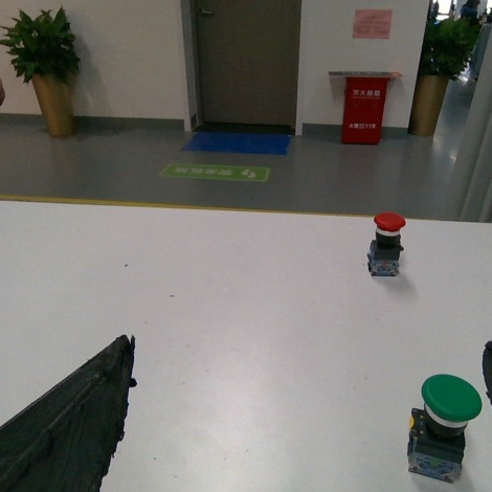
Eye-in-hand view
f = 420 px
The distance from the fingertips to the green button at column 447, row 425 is 19.5 cm.
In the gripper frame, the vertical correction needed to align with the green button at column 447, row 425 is 14.2 cm down.
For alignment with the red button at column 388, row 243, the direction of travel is right.
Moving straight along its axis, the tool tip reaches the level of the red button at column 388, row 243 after 36.6 cm.
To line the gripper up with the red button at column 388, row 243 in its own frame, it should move 13.7 cm right and 16.8 cm down.
